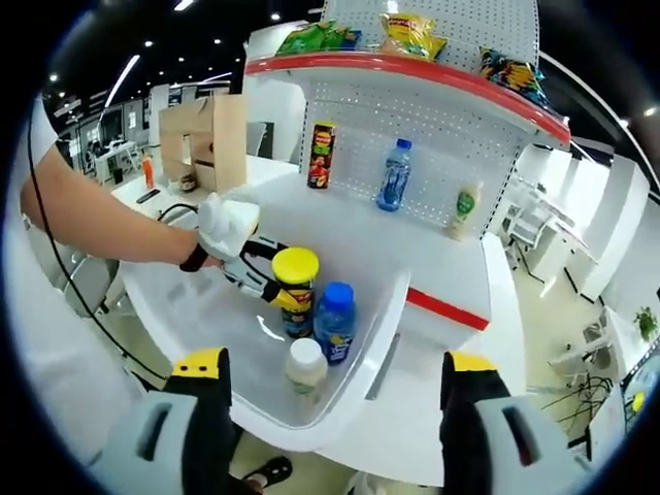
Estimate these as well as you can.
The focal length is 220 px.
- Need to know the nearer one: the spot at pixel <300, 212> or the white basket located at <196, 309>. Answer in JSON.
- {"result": "white basket located at <196, 309>"}
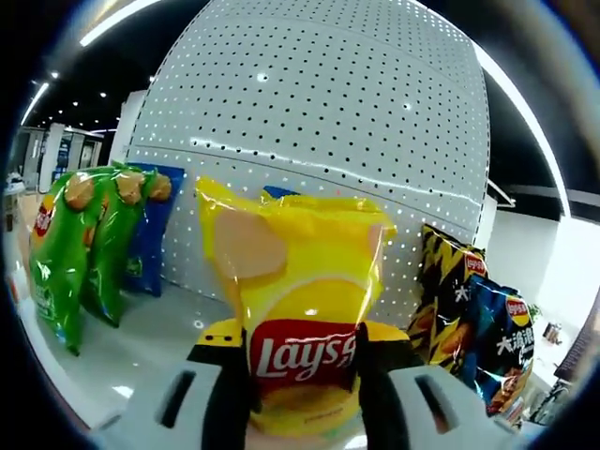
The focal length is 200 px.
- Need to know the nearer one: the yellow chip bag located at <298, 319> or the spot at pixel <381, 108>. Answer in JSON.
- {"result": "yellow chip bag located at <298, 319>"}
